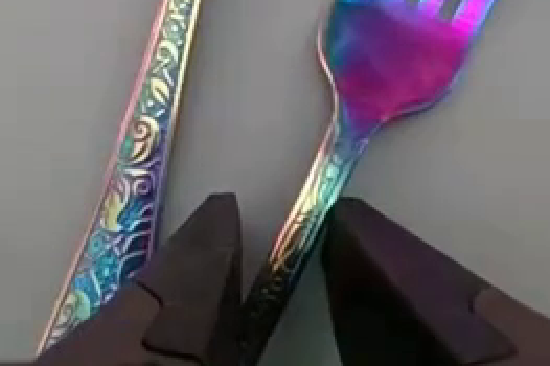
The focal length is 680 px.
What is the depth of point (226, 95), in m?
0.110
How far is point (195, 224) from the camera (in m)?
0.092
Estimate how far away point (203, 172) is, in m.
0.107
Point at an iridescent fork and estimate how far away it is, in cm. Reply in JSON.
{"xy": [396, 44], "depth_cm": 10.7}
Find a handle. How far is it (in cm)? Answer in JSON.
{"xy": [118, 245], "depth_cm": 10.4}
